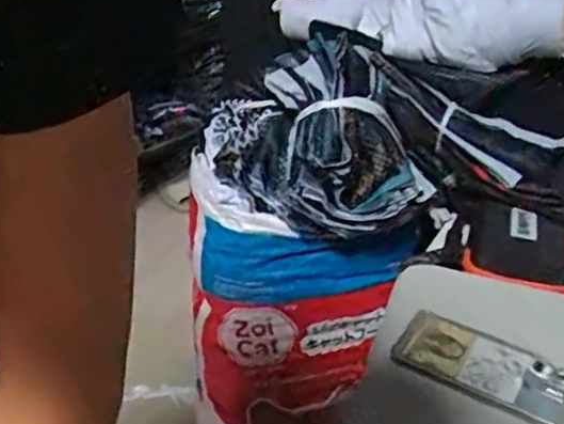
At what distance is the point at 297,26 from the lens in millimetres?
1094

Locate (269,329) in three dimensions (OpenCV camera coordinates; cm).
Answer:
(-2.1, 18.9, 109.2)

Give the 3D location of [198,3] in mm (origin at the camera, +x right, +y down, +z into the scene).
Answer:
(-151, -376, 1207)

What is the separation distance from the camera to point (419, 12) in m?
0.931

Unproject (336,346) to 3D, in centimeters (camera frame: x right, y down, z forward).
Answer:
(9.1, 22.4, 113.7)

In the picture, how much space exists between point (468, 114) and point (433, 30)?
125 millimetres

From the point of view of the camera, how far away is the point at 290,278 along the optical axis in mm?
1039

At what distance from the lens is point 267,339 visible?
3.621ft

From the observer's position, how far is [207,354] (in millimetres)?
1128

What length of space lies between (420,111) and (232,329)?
45.4 cm

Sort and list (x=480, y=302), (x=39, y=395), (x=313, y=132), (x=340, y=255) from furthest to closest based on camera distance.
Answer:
(x=340, y=255), (x=313, y=132), (x=480, y=302), (x=39, y=395)

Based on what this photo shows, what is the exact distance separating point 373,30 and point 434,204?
0.286 meters

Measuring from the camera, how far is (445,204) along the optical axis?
1.043 metres

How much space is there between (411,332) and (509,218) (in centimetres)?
33.1

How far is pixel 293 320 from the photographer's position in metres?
1.094

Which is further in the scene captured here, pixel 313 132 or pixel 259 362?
pixel 259 362

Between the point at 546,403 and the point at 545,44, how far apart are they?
0.433 m

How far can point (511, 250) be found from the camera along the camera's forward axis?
3.030 feet

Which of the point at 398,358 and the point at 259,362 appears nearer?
the point at 398,358

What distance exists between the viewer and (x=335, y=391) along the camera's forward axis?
1.195 metres

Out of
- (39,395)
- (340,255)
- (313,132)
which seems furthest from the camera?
(340,255)

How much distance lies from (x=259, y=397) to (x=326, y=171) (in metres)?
0.503

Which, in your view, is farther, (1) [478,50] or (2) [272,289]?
(2) [272,289]
